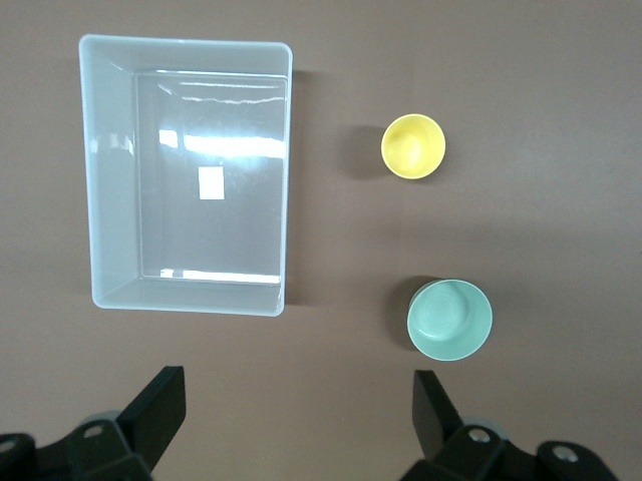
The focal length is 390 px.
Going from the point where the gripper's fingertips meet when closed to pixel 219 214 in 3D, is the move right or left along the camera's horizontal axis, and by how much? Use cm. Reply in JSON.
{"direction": "left", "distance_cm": 14.2}

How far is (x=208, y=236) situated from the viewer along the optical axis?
0.568m

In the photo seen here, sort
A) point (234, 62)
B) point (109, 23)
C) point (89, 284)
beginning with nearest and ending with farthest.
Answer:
point (234, 62), point (109, 23), point (89, 284)

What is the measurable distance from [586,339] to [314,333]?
0.416 m

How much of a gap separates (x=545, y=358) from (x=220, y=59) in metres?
0.631

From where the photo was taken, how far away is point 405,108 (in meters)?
0.538

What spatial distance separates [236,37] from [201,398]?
1.760 feet

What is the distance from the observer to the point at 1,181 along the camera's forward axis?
55.5cm

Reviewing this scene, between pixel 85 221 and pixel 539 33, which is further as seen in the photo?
pixel 85 221

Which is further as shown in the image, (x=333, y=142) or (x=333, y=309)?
(x=333, y=309)

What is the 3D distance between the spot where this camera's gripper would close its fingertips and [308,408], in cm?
48.9

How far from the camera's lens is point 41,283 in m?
0.580

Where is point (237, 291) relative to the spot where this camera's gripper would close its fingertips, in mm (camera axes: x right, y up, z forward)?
(-114, -4, 392)

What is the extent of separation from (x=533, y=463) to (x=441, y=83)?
1.724ft

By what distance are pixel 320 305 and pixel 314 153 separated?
0.729 feet

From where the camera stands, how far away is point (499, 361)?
59.6 cm

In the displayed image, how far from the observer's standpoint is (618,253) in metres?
0.567

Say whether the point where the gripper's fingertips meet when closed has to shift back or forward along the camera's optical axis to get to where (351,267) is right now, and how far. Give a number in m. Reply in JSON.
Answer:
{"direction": "forward", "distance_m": 0.411}

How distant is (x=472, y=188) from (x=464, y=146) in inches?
2.39

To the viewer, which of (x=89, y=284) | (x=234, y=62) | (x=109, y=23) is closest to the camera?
(x=234, y=62)

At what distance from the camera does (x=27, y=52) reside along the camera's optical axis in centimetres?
52.7

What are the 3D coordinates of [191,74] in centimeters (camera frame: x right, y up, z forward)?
(-18.3, 23.5, 53.2)

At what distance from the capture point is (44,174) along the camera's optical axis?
1.818 ft

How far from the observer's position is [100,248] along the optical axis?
0.487 metres

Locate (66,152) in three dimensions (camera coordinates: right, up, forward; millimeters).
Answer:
(-367, 131, 549)

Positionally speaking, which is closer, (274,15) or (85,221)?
(274,15)

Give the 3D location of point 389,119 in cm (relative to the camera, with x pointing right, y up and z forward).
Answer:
(9.1, 17.5, 54.1)
